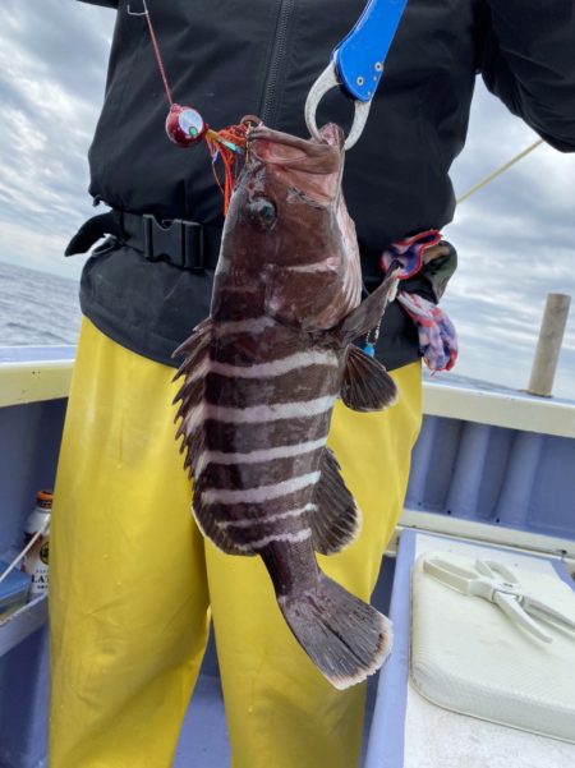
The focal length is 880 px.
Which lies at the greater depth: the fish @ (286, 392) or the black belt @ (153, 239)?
the black belt
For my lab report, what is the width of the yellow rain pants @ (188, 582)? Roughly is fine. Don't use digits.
thirty-nine centimetres
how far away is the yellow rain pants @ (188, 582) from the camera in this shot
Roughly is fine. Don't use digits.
one hundred four centimetres
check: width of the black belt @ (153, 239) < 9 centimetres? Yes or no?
yes
